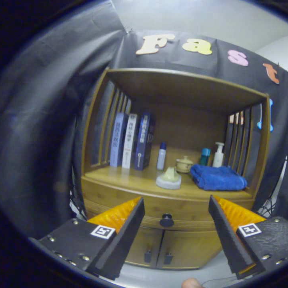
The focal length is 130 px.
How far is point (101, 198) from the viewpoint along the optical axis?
34.2cm

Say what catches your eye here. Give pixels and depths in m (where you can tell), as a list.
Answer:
- countertop (130, 182): 0.378 m
- drawer knob (166, 219): 0.286 m
- wooden cabinet (179, 252)
- blue towel (218, 178): 0.342 m

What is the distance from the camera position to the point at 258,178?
10.55 inches

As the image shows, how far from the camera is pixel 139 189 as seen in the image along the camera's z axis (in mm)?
336

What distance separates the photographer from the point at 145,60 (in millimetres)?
756

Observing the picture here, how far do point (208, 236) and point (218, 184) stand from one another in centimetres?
21.7

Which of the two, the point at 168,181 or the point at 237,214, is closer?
the point at 237,214

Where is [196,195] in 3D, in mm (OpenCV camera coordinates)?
(135, 162, 306)

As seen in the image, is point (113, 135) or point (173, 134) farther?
point (173, 134)

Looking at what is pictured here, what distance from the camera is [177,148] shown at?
65.6cm

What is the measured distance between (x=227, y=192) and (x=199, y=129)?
42.0 centimetres

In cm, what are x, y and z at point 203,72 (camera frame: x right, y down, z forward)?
(35.4, -55.7, 67.8)

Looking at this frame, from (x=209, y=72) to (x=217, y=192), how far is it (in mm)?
830

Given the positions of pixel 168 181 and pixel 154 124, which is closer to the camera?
pixel 168 181

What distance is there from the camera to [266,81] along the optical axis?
567 millimetres

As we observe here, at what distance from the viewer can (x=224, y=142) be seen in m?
0.598

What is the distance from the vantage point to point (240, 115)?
46.9cm

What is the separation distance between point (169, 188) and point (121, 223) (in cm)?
28.3
